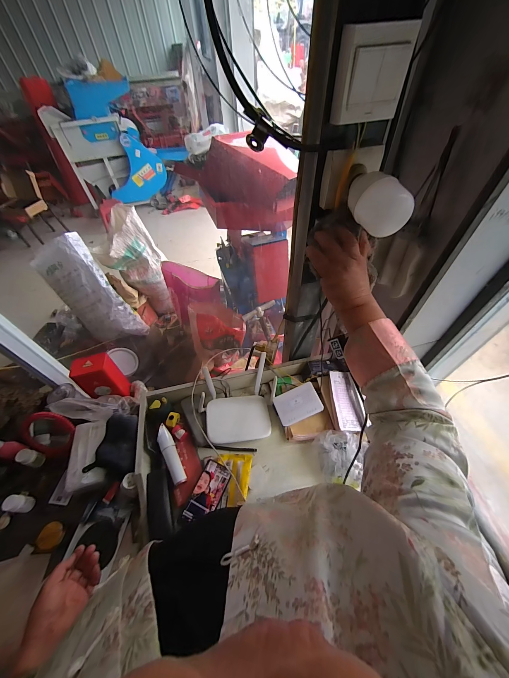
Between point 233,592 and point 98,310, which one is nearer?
point 233,592

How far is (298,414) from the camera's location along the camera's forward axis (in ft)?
2.34

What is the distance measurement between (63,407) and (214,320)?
74.4cm

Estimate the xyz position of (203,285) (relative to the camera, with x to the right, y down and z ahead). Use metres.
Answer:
(-0.299, -0.311, 1.444)

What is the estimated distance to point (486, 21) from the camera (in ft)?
1.07

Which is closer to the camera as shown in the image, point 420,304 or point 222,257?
point 420,304

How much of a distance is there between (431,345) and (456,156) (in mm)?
504

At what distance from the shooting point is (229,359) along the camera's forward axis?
1382 mm

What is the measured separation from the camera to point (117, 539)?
609mm

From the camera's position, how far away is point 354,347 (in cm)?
40.6

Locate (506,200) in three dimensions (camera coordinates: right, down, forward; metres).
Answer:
(0.391, -0.215, 0.383)

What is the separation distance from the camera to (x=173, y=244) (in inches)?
101.17

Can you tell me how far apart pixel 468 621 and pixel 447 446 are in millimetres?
186

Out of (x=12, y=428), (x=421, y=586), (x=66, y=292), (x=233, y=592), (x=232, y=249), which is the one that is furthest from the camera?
(x=66, y=292)

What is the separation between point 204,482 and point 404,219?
2.314 feet

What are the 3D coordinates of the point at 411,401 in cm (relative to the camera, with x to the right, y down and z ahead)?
(21.4, 8.5, 33.6)

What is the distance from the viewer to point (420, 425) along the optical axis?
1.019 ft

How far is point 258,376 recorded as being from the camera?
0.78 meters

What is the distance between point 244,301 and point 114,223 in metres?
1.06

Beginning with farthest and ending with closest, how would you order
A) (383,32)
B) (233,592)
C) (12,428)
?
1. (12,428)
2. (383,32)
3. (233,592)

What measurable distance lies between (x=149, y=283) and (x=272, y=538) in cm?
172.3

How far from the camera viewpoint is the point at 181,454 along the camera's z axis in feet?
2.29

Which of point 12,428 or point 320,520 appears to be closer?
point 320,520
